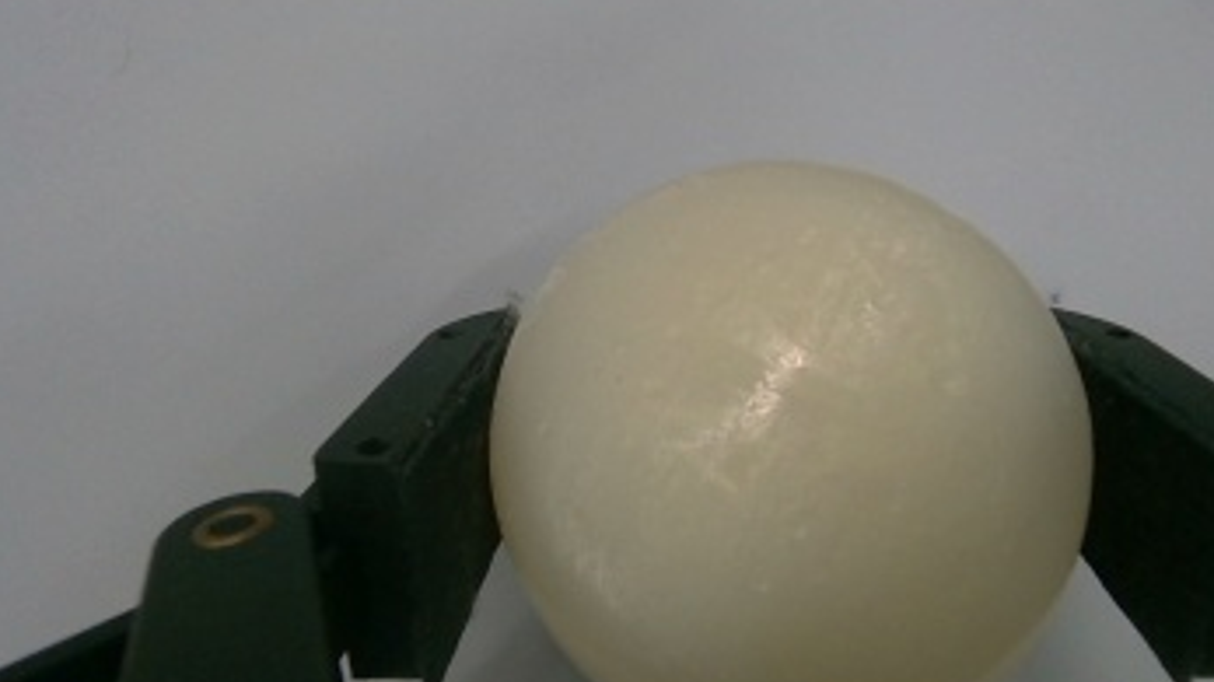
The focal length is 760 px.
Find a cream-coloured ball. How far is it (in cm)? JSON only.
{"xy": [792, 449], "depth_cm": 7.0}
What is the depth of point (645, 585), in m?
0.068
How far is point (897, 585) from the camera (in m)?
0.067
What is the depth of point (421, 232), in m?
0.135
